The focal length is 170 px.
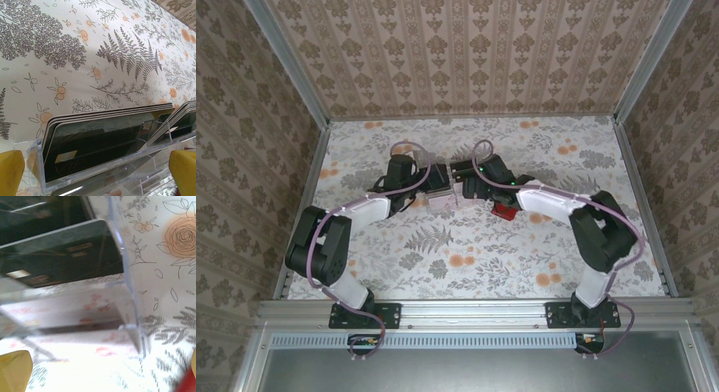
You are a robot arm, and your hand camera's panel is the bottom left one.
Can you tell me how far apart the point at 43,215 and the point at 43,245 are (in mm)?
16

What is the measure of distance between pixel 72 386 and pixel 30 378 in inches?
2.06

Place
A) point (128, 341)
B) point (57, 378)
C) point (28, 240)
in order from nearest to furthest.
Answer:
1. point (28, 240)
2. point (128, 341)
3. point (57, 378)

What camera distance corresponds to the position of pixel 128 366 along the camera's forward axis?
154 mm

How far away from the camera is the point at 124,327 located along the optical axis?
0.371 feet

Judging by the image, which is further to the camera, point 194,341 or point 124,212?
point 124,212

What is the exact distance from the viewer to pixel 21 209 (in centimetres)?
8.6

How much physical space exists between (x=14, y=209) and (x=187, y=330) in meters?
0.151

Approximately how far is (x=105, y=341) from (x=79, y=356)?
49 millimetres

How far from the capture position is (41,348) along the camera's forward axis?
15.6 centimetres

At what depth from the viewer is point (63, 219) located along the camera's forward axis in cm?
8.7

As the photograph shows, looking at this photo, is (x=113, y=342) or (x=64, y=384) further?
(x=64, y=384)

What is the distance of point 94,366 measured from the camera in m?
0.166

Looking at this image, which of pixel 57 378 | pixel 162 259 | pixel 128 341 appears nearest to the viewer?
pixel 128 341

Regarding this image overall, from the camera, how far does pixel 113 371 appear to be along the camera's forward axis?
159mm

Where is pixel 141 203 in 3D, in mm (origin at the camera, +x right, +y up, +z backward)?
(46, 96, -173)

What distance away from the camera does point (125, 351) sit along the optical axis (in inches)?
5.62

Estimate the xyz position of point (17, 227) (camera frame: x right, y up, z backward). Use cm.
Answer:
(-4.4, 3.7, -9.4)

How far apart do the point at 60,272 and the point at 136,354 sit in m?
0.097

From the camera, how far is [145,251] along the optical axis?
0.165 m

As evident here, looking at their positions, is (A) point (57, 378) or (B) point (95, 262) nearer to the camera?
(B) point (95, 262)

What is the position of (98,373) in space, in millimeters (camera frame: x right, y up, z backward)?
(1, -78, -164)

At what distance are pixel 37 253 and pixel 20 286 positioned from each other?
4.6 cm
